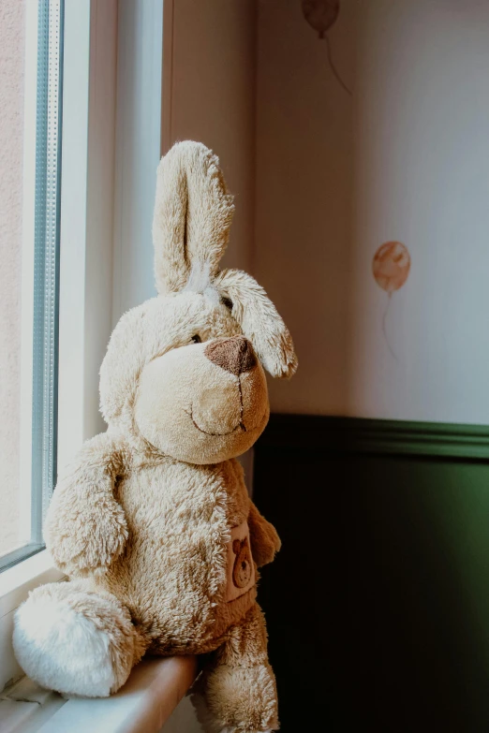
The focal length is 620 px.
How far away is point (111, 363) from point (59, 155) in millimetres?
259

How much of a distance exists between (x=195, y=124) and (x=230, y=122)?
0.20m

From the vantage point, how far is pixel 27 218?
64cm

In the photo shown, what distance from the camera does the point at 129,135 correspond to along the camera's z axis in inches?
28.5

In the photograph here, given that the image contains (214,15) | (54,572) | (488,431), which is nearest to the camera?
(54,572)

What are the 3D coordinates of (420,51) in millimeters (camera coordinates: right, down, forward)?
(318, -572, 1127)

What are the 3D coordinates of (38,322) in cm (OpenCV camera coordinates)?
(-21, -5, 65)

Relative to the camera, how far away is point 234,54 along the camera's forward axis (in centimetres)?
104

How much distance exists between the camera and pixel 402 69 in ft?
3.72

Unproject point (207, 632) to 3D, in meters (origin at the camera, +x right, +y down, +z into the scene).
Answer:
(-0.03, 0.23, 0.55)

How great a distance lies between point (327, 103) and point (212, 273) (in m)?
0.72

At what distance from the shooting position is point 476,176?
1113mm

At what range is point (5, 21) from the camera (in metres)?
0.60

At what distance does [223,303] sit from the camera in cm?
59

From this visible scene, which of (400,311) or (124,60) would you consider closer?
(124,60)

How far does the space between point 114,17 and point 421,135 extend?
627mm

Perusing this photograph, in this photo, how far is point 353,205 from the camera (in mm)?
1164

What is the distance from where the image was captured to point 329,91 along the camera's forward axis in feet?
3.82

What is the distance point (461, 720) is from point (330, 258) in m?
0.87

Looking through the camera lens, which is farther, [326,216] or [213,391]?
[326,216]

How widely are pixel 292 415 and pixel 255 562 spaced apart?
52 centimetres

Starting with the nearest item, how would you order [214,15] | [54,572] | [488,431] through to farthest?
1. [54,572]
2. [214,15]
3. [488,431]

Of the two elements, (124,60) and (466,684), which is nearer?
(124,60)
